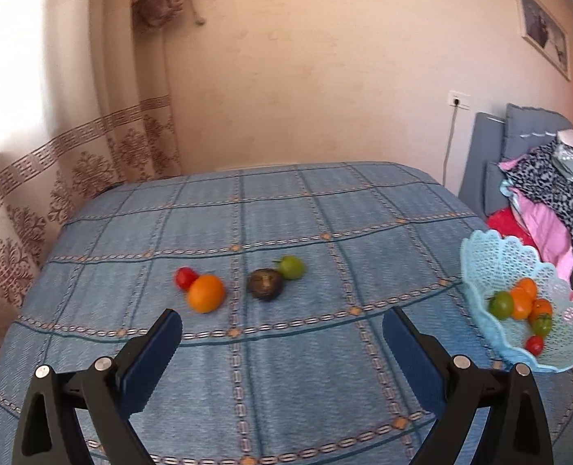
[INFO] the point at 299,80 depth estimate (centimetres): 98.0
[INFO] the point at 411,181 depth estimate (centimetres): 48.1
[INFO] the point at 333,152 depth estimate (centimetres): 120.1
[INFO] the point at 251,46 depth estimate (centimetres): 86.2
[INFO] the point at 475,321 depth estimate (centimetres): 21.0
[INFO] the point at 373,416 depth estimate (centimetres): 15.6
